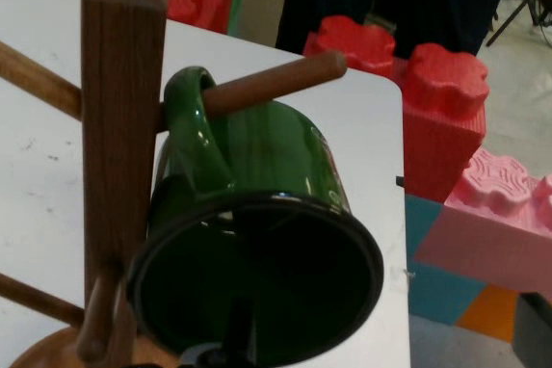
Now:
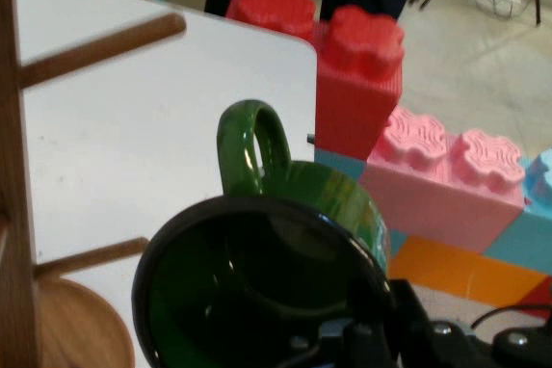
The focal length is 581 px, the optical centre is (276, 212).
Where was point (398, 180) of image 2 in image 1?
[477, 224]
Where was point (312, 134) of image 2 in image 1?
[401, 176]
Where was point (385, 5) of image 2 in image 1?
[461, 42]
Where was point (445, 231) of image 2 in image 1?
[526, 279]
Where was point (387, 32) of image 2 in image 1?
[470, 69]
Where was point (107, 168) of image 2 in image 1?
hidden
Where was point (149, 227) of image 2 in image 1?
hidden
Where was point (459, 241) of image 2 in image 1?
[540, 290]
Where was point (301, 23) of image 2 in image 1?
[380, 60]
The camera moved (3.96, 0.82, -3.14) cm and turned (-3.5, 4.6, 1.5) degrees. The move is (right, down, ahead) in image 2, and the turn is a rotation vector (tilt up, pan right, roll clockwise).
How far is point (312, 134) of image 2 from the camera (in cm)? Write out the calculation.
Same point in image 1: (401, 176)
Lens distortion: small
Corrected for the turn = (401, 176) rotated by (3.5, -4.6, -1.5) degrees = (352, 138)
Shift in x = 352 - 312 = 40 px
Pixels from centre = 352 - 276 = 76 px
Depth = (focal length * move right - pixels from centre * move ahead) / shift = (581 * 3.96 - 76 * (-3.14)) / 40 = (2300.76 - (-238.64)) / 40 = 2539.4 / 40 = 63.5 cm
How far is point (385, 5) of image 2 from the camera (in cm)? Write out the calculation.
Same point in image 1: (461, 42)
Lens distortion: small
Corrected for the turn = (461, 42) rotated by (3.5, -4.6, -1.5) degrees = (409, 3)
Shift in x = 409 - 385 = 24 px
Pixels from centre = 409 - 276 = 133 px
Depth = (focal length * move right - pixels from centre * move ahead) / shift = (581 * 3.96 - 133 * (-3.14)) / 24 = (2300.76 - (-417.62)) / 24 = 2718.38 / 24 = 113.3 cm
